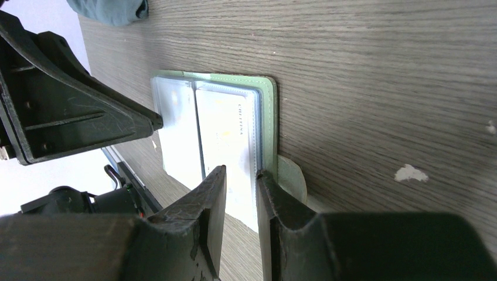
Input: Moving forward 0.6 inches along where it's aimed, does the hand stay short of the white credit card at pixel (225, 109)? Yes or no?
Output: yes
